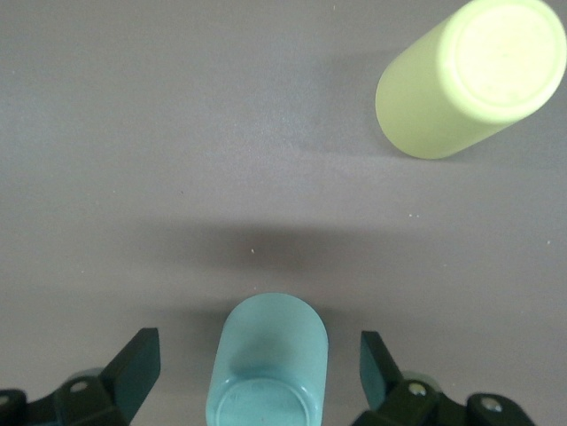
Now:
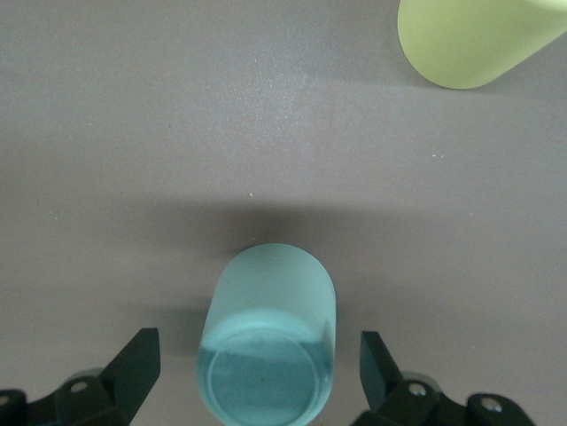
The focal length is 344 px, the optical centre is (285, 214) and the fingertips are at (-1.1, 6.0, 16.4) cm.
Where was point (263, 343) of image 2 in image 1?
[263, 389]
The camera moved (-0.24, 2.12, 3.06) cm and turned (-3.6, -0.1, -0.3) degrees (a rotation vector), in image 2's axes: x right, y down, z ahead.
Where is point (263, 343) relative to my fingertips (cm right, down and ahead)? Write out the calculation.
Match in image 1: (263, 389)
Lens distortion: small, but the parallax is too slight for a reliable depth
Estimated depth ~ 13.1 cm
Right of the camera = (x - centre x) * depth / focal length = (263 - 285) * 13.1 / 344 = -0.8 cm
Down from the camera = (y - centre y) * depth / focal length = (343 - 214) * 13.1 / 344 = 4.9 cm
From the fingertips = (right, down, depth) - fingertips = (-0.8, 4.9, 13.1) - (-1.1, 6.0, 16.4) = (0.3, -1.1, -3.3) cm
Is that point where the fingertips would close? maybe
